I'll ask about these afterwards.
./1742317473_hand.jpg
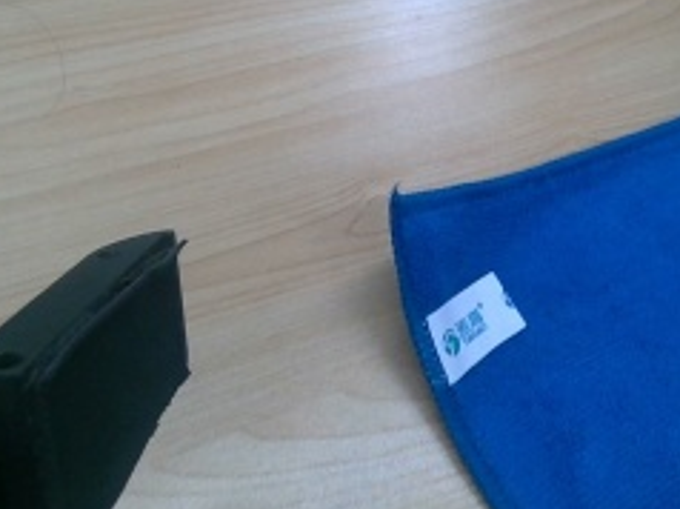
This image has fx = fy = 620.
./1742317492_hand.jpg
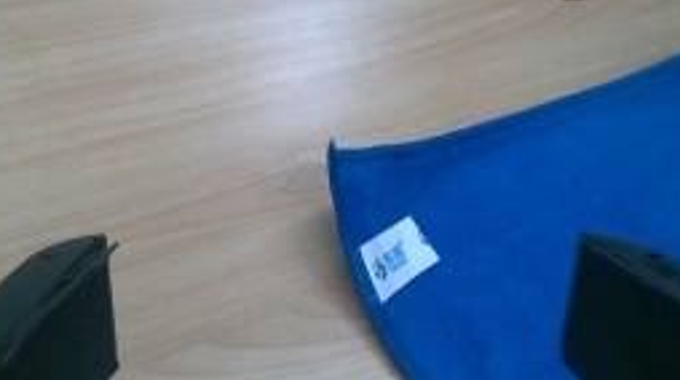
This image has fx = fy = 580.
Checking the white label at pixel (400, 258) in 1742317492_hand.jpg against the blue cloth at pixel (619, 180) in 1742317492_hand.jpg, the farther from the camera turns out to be the blue cloth.
